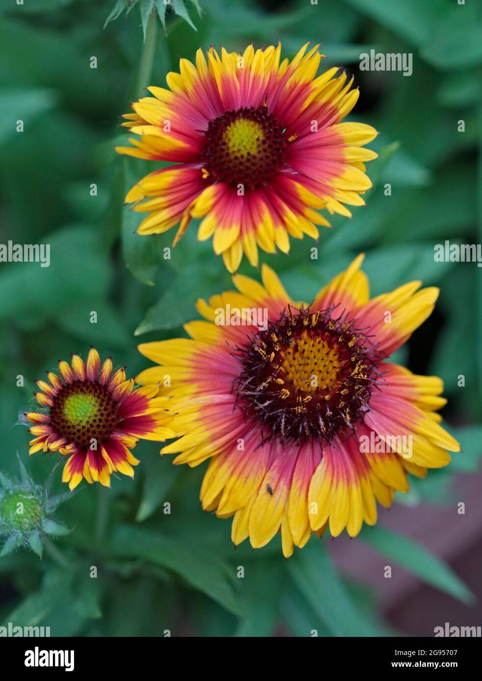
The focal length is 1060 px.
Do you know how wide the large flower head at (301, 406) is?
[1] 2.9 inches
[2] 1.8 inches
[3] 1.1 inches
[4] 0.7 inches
[1]

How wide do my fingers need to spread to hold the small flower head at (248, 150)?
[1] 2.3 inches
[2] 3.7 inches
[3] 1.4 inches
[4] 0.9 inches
[1]

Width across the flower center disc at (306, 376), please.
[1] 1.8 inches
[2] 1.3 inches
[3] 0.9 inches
[2]

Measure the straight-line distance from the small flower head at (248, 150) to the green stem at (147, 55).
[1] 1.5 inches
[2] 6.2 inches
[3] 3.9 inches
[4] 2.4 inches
[1]

